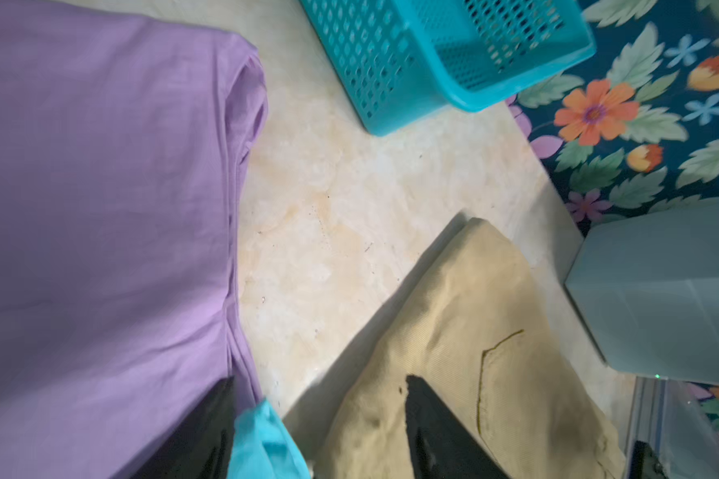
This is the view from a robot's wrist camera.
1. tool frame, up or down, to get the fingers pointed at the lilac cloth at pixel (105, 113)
Up
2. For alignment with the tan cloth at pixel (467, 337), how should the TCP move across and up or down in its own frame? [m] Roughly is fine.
Right 0.13 m, down 0.11 m
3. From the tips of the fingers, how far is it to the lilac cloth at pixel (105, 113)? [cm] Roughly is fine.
19 cm
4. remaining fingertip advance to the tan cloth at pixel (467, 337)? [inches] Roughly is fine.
5 in
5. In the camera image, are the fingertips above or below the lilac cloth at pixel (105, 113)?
Below
